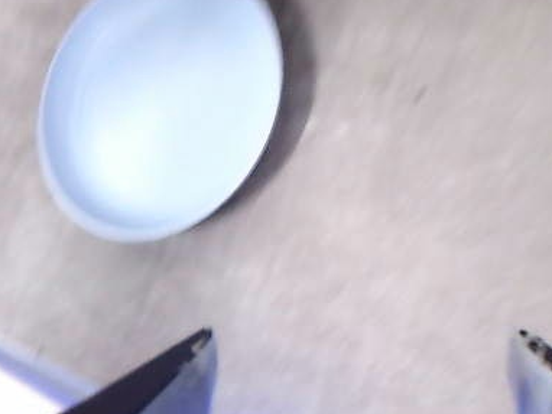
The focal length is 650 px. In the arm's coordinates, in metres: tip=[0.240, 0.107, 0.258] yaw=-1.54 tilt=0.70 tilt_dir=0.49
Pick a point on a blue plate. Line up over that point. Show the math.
Blue plate: pixel (162, 93)
Where the gripper would land: (534, 383)
Error right in the picture ≈ -0.249 m
Error up in the picture ≈ 0.200 m
Picture right, in the arm's axes = (cos(yaw), sin(yaw)) = (cos(-1.54), sin(-1.54)) = (0.031, -1.000)
Picture up, in the arm's axes = (-sin(yaw), cos(yaw)) = (1.000, 0.031)
Move = error right * picture right + error up * picture up = -0.249 * (0.031, -1.000) + 0.200 * (1.000, 0.031) = (0.192, 0.255) m
New position = tip + move = (0.240, 0.107) + (0.192, 0.255) = (0.432, 0.362) m
Distance to move = sqrt(0.192^2 + 0.255^2) = 0.319 m
Lined up to begin with (within 0.02 m)? 0.319 >= 0.02, so no
